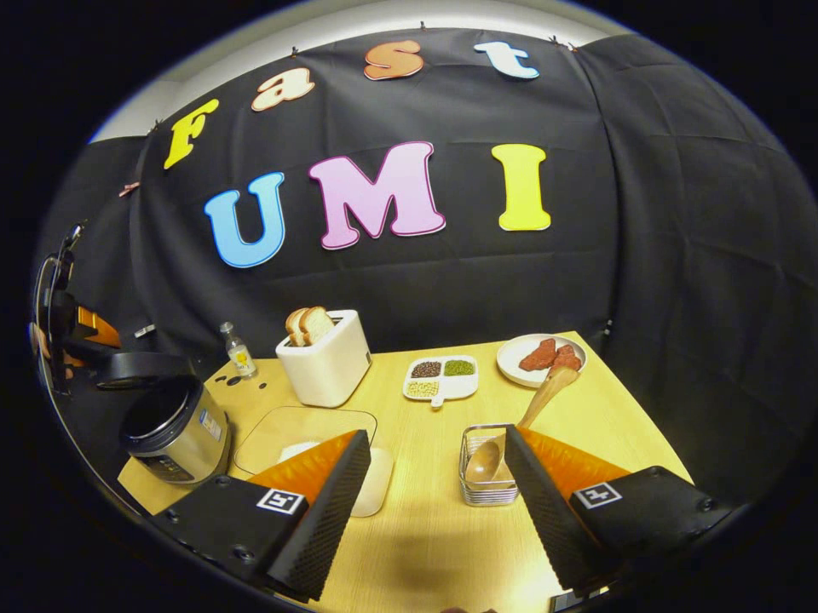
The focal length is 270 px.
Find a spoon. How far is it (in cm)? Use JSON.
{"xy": [483, 461], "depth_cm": 28.4}
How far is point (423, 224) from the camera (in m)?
0.71
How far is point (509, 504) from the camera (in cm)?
25.8
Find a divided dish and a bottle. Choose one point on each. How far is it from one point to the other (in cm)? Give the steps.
Divided dish: pixel (440, 379), depth: about 55.6 cm
Bottle: pixel (236, 349), depth: about 60.1 cm
Gap across the image: about 55.5 cm
Depth gap = 60.1 - 55.6 = 4.5 cm
Distance = sqrt(gap across the image^2 + depth gap^2) = sqrt(55.5^2 + 4.5^2) = 55.7 cm
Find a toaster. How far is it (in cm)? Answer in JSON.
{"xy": [325, 362], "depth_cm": 47.7}
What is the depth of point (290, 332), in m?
0.49
